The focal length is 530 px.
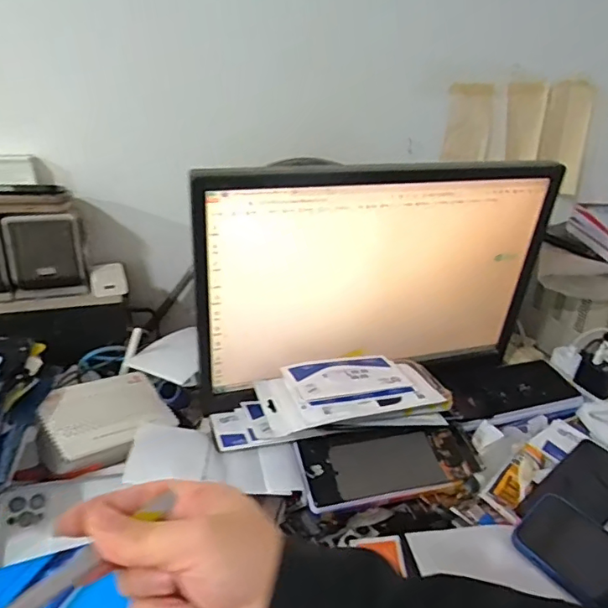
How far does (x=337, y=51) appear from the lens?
0.872m

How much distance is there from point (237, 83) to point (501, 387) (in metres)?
0.691

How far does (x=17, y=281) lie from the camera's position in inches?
25.88

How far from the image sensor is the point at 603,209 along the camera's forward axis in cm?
89.3

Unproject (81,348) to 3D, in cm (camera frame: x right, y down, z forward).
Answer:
(-27.6, 5.6, 66.3)

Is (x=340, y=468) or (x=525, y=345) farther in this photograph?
(x=525, y=345)

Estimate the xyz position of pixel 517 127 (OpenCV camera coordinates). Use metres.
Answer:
(0.342, -0.282, 0.842)

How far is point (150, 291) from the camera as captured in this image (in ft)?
2.594

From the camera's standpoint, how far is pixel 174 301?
0.818 metres

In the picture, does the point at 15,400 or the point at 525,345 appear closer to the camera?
the point at 15,400

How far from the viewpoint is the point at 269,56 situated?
937 millimetres

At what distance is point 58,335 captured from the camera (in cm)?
65.9

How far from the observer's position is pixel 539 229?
2.137 ft

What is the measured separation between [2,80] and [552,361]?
996mm

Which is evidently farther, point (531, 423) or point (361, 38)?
point (361, 38)

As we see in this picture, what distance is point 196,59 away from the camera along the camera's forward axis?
0.932 m

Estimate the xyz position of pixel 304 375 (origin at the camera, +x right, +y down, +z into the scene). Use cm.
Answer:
(0.1, 8.5, 63.0)

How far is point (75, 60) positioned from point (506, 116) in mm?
717

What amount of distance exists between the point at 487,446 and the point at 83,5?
0.904 metres

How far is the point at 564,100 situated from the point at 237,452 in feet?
2.341

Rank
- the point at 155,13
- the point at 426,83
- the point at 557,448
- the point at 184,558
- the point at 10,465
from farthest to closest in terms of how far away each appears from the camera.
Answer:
the point at 155,13 → the point at 426,83 → the point at 557,448 → the point at 10,465 → the point at 184,558

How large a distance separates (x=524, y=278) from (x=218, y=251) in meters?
0.406

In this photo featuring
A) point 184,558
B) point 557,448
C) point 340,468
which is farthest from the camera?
point 557,448
